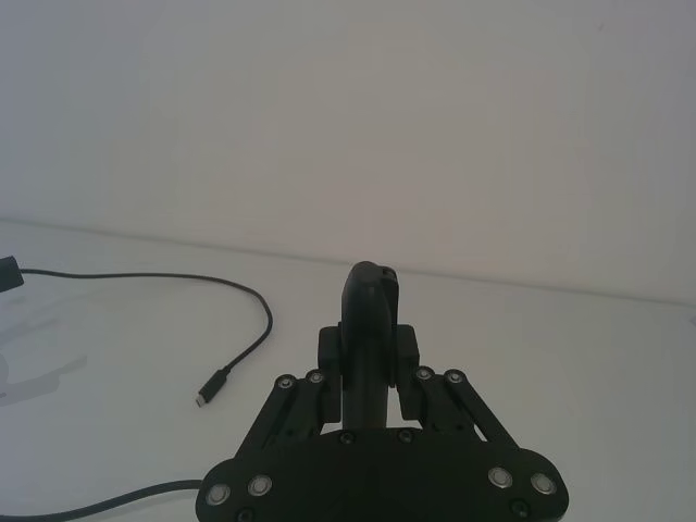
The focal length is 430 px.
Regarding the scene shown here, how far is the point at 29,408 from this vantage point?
0.33m

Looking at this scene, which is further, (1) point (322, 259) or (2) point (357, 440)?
(1) point (322, 259)

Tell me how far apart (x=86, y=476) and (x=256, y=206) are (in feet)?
1.14

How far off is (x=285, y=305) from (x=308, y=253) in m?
0.12

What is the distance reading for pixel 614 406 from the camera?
344mm

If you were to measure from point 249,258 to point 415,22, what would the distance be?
32.4 cm

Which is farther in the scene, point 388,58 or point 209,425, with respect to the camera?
point 388,58

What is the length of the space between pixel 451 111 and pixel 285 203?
225 millimetres

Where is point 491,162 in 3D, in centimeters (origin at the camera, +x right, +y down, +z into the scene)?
(15.6, -10.6, 45.8)

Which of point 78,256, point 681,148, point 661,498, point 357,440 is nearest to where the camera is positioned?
point 357,440

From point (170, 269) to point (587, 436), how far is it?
0.46 m

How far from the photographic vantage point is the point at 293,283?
0.49m

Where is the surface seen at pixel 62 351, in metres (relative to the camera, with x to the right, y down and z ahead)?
(-0.259, 0.083, 0.388)

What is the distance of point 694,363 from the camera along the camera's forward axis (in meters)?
0.38

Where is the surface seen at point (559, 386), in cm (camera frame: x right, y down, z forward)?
(18.1, 10.6, 36.1)

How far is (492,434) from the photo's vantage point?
0.12m

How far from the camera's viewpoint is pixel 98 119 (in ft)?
1.82

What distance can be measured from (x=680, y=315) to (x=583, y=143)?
0.21m

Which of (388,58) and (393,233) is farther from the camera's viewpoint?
(393,233)

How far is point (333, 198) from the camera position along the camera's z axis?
20.43 inches

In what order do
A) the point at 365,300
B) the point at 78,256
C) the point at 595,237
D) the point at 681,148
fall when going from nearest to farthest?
the point at 365,300
the point at 681,148
the point at 595,237
the point at 78,256

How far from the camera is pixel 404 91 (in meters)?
0.45

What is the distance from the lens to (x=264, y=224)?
1.838 feet
